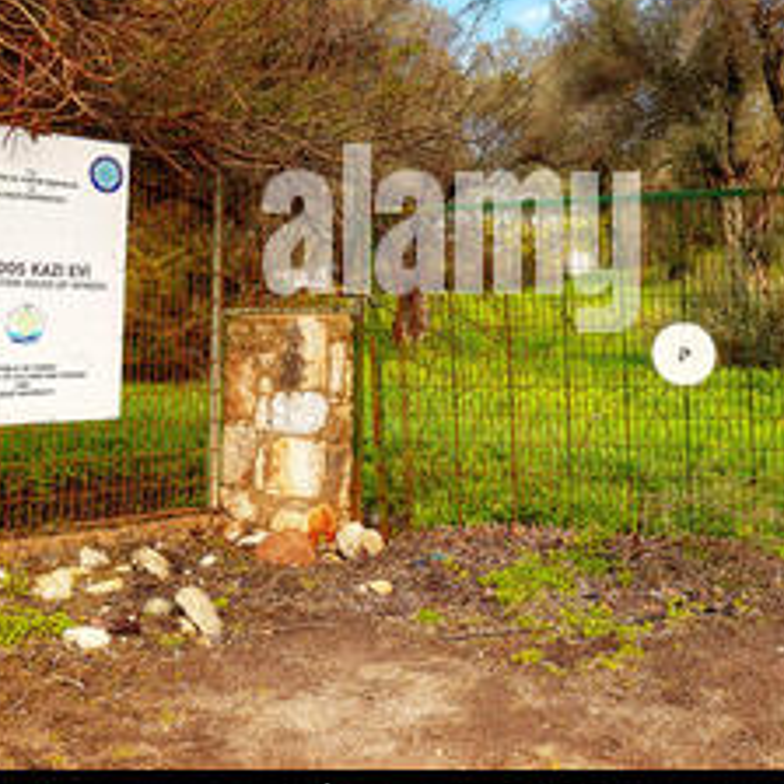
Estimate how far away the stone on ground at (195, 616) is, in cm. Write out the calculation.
Endpoints: (186, 585), (214, 640)
Real size ≈ 33.2 cm
Size in pixels = sqrt((214 - 186)^2 + (640 - 585)^2) = 62 px
Focal length ≈ 900 px
Depth = focal length * real size / size in pixels = 900 * 33.2 / 62 = 481.9 cm
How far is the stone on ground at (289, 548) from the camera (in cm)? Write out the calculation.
Endpoints: (255, 548), (316, 548)
Real size ≈ 41.1 cm
Size in pixels = 316 - 255 = 61 px
Depth = focal length * real size / size in pixels = 900 * 41.1 / 61 = 606.4 cm
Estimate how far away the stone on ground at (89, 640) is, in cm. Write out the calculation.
Endpoints: (61, 638), (112, 638)
Real size ≈ 25.5 cm
Size in pixels = 112 - 61 = 51 px
Depth = focal length * real size / size in pixels = 900 * 25.5 / 51 = 450.0 cm
